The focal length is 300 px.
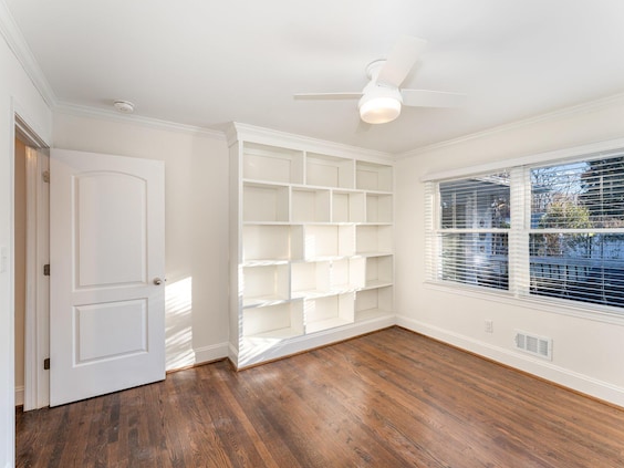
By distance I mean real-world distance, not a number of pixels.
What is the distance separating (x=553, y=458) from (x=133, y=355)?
3153 mm

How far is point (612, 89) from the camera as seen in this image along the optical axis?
2.29 m

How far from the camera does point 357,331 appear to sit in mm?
3878

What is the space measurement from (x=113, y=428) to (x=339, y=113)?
3.01 meters

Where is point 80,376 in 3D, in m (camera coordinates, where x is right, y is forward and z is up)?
(-1.89, 2.43, -1.16)

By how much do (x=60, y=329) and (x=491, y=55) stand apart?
3620 mm

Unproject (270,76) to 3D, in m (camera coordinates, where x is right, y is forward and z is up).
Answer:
(-0.29, 2.07, 1.07)

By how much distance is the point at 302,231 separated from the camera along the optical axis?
3399 millimetres

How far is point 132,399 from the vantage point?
8.07ft

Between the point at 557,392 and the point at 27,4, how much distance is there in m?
4.36

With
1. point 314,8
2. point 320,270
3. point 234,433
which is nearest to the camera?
point 314,8

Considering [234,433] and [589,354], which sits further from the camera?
[589,354]

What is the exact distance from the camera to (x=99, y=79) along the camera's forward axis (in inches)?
81.5

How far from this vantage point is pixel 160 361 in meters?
2.76

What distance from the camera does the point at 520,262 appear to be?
3.06 metres

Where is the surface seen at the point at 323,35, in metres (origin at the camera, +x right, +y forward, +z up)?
(0.06, 1.64, 1.07)

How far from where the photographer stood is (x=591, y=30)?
1.63 meters

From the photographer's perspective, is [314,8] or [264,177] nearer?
[314,8]

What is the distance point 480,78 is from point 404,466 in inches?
100

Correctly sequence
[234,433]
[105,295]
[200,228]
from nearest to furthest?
[234,433] → [105,295] → [200,228]

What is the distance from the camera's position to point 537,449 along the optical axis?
76.0 inches

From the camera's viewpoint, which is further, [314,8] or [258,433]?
[258,433]

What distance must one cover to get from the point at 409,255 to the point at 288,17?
3.26 m
